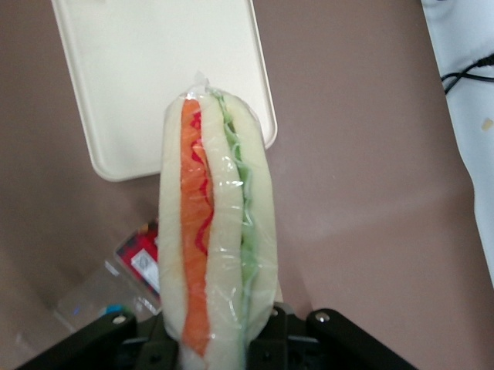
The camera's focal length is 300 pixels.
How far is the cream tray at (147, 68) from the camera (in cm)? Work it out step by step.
Physical size ≈ 27.0 cm
Edges: (75, 93), (262, 54)
Size in the image = √((262 - 75)² + (93 - 54)²) = 191 px
Distance from the camera = focal length × physical size / size in the image = 300 × 27.0 / 191 = 42.4 cm
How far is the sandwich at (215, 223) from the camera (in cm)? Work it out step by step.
Physical size ≈ 4.5 cm
Edges: (158, 228), (274, 219)
Size in the image = √((274 - 158)² + (228 - 219)²) = 116 px
Distance from the camera = focal length × physical size / size in the image = 300 × 4.5 / 116 = 11.6 cm
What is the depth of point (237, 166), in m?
0.118
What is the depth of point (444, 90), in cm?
44.7
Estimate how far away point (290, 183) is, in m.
0.443
